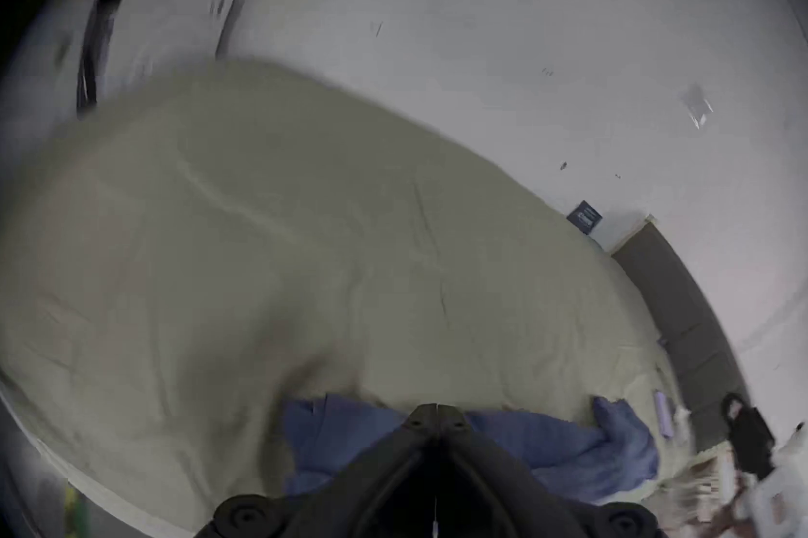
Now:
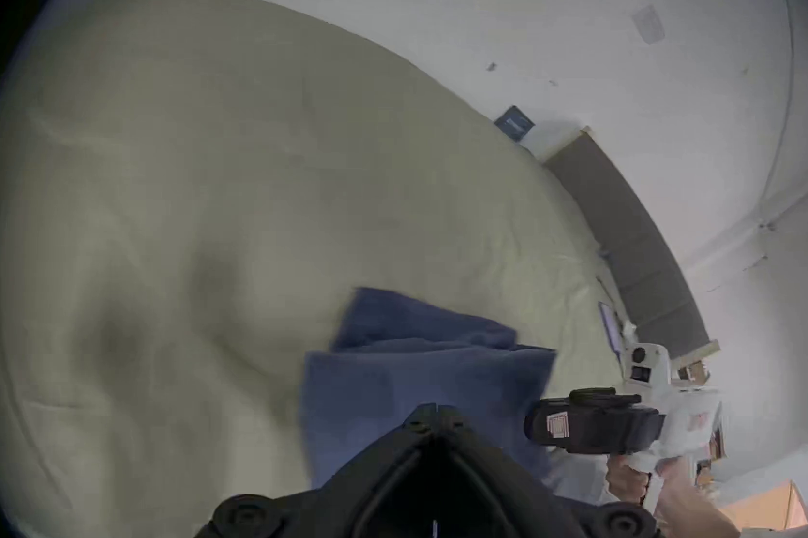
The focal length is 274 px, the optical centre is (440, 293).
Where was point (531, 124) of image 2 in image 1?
[599, 217]
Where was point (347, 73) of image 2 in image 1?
[446, 181]
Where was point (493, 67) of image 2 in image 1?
[565, 166]
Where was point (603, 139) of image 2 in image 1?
[663, 226]
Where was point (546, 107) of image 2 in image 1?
[612, 199]
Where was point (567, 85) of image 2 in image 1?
[630, 177]
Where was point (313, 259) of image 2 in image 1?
[435, 344]
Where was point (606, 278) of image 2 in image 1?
[663, 366]
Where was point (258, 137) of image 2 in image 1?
[391, 243]
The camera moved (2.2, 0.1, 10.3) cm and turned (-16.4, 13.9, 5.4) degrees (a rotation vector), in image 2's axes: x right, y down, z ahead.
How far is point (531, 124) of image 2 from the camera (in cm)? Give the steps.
In image 1: (599, 217)
Lens distortion: too large to triangulate
Estimated depth: about 114.5 cm
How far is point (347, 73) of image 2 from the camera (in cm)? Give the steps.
In image 1: (446, 181)
Lens distortion: too large to triangulate
Estimated depth: about 39.1 cm
